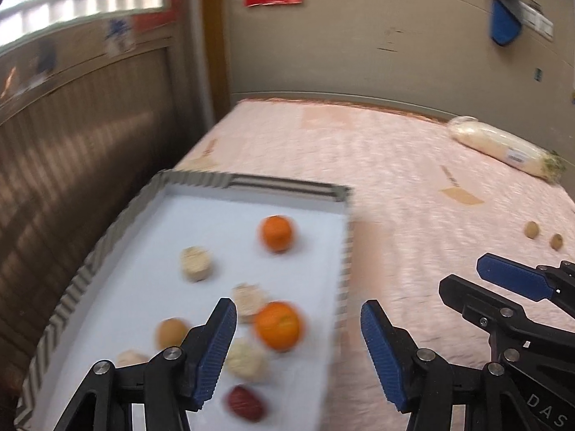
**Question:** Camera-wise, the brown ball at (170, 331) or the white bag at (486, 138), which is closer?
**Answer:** the brown ball

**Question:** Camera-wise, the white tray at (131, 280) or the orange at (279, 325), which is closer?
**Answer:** the orange

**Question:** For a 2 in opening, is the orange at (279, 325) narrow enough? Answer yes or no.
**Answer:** Yes

